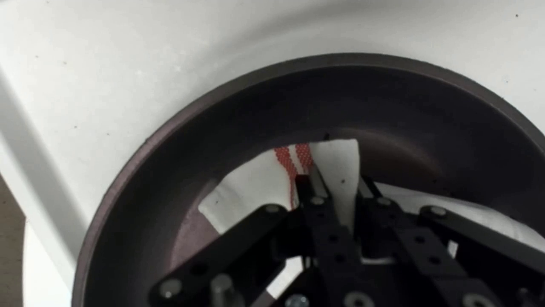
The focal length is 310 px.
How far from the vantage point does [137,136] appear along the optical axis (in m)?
0.221

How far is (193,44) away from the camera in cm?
21.5

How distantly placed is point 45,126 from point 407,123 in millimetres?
247

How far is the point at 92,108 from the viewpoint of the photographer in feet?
0.709

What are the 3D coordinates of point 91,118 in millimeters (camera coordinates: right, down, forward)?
(-126, -25, 217)

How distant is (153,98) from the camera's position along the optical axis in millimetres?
218

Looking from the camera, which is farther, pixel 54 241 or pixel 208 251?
pixel 54 241

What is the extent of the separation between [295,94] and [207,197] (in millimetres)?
97

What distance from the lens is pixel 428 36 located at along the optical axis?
0.740 feet

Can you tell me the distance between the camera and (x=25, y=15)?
0.675 feet

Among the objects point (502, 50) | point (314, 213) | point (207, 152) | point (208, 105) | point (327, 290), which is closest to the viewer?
point (327, 290)

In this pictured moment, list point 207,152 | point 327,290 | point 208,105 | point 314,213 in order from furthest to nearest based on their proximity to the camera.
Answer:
point 207,152
point 208,105
point 314,213
point 327,290

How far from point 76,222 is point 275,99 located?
0.544 ft

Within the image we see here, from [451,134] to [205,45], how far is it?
0.572 ft

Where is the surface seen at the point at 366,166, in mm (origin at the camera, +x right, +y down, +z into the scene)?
(68, 9, 228)

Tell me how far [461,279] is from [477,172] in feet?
0.537

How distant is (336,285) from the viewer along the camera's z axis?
0.076m

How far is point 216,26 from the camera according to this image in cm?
21.5

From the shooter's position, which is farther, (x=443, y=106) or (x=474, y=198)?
(x=474, y=198)

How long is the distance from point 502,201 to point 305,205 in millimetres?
169

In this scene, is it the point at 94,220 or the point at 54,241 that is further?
the point at 54,241

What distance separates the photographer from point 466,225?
0.115m

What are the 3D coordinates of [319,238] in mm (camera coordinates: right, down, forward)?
(14, 26, 98)
